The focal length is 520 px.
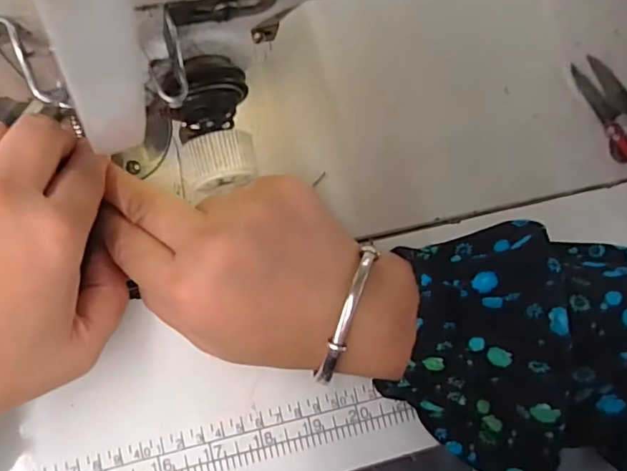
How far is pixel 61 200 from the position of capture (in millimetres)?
186

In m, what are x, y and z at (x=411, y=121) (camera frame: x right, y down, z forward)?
(0.052, -0.062, 0.304)

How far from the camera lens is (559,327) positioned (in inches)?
8.35

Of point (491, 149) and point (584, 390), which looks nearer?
point (584, 390)

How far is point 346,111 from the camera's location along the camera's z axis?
0.962ft

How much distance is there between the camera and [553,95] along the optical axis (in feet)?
1.055

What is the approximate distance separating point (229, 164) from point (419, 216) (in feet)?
0.577

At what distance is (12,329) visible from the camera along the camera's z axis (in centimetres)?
16.8

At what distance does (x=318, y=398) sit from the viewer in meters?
0.263

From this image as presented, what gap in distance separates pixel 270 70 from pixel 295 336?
151 millimetres

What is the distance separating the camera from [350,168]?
28.7 cm

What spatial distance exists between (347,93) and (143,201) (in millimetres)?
133

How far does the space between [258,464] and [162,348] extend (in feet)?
0.246

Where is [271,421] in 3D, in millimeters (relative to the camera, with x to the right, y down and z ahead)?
(-21, 93, 255)

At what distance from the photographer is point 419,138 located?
1.003 ft

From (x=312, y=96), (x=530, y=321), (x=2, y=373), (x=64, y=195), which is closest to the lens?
(x=2, y=373)

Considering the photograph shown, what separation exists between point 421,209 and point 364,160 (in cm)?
4.0

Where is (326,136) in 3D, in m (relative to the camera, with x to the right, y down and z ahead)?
(0.006, -0.053, 0.288)

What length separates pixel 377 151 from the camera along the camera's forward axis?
0.296m

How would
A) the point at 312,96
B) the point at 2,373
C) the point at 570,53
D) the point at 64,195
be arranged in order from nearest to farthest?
the point at 2,373 → the point at 64,195 → the point at 312,96 → the point at 570,53

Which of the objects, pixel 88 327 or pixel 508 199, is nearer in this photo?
pixel 88 327

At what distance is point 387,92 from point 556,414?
180mm

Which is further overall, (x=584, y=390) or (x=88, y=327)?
(x=584, y=390)
